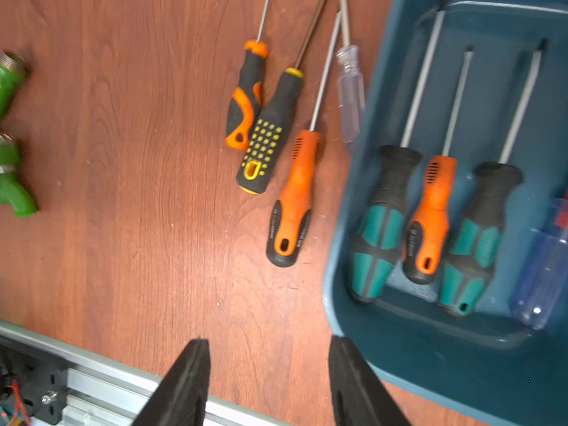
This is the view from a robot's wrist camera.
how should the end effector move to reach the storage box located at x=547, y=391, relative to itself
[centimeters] 15.8 to the right, 8.6 down and 4.3 forward
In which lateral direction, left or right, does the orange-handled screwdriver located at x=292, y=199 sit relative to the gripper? right
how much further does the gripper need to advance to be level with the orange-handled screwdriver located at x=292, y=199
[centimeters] 13.7
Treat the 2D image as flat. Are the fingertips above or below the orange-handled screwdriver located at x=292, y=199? below
